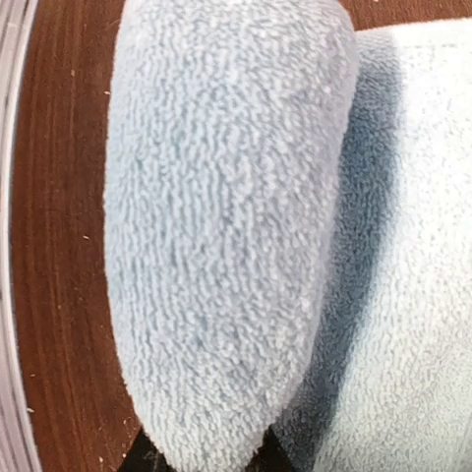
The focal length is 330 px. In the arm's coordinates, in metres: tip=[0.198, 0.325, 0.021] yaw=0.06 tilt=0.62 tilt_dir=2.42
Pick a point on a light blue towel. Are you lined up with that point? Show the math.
Light blue towel: pixel (405, 390)
Going straight down, the gripper lands at: (230, 389)
Gap right in the image ~ 0.056 m
Gap up in the image ~ 0.015 m
Image right, in the arm's axes = (cos(yaw), sin(yaw)) = (cos(0.06), sin(0.06)) = (0.998, 0.060)
Image up, in the arm's axes = (-sin(yaw), cos(yaw)) = (-0.060, 0.998)
Move = gap right * image right + gap up * image up = 0.056 * (0.998, 0.060) + 0.015 * (-0.060, 0.998) = (0.055, 0.018) m
New position = tip + move = (0.198, 0.325) + (0.055, 0.018) = (0.253, 0.343) m
Distance to move = sqrt(0.055**2 + 0.018**2) = 0.058 m
Lined up (within 0.02 m)? 0.058 >= 0.02, so no
